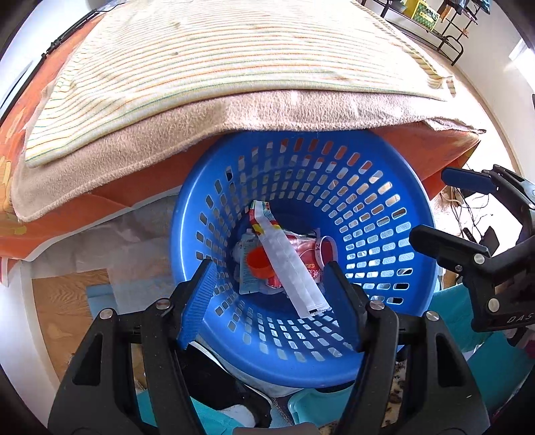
How wide is the orange cup located at 259,263, so I know how far to open the claw (centimetres)? Format: JSON
Answer: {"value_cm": 3.0}
Let me know the depth of the long white wrapper located at 291,264. Give it in centimetres. Format: JSON
Answer: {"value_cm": 24.9}
how long the orange cup located at 259,263 is (centimetres)? Format: JSON
Answer: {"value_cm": 4.7}
How do the blue perforated basket located at 385,201 and the orange cup located at 259,263 compare, which is closer to the camera? Format: JSON
Answer: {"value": "blue perforated basket"}
Give an estimate of the distance between the blue perforated basket located at 385,201 and the orange cup located at 259,263. Give it in centimetres. Format: JSON
Answer: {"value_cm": 18.0}
